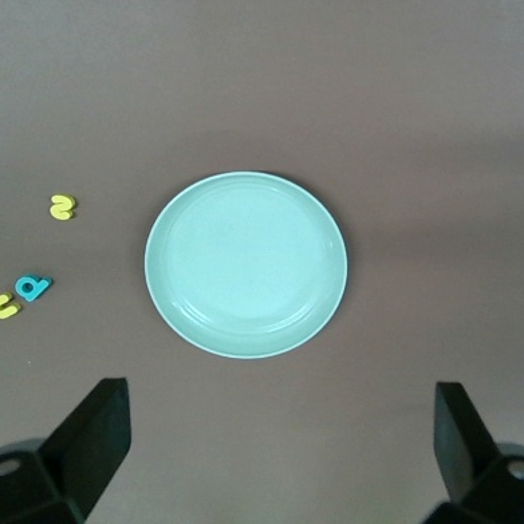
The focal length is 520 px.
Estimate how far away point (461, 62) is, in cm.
48.8
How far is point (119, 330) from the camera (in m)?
0.550
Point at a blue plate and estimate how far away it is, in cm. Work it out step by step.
Pixel: (244, 252)
Edge pixels: (145, 264), (346, 264)
Size in the image = 346 - 145 = 201 px
Real size: about 19.7 cm
Distance = focal length * real size / size in the image = 520 * 19.7 / 201 = 51.0 cm
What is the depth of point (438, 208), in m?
0.528
